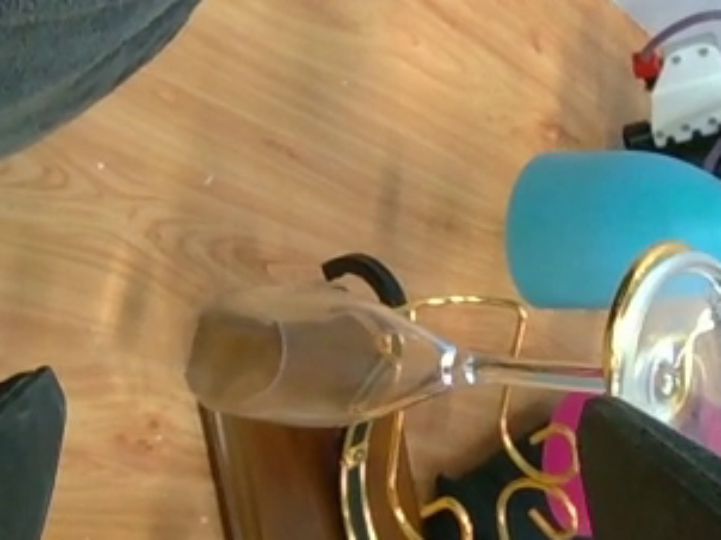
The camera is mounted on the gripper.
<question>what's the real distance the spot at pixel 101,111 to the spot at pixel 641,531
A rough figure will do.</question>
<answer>38 cm</answer>
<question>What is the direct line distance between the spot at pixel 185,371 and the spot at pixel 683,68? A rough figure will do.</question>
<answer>47 cm</answer>
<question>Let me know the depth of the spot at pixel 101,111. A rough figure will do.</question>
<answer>44 cm</answer>
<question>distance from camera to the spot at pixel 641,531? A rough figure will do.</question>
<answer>12 cm</answer>
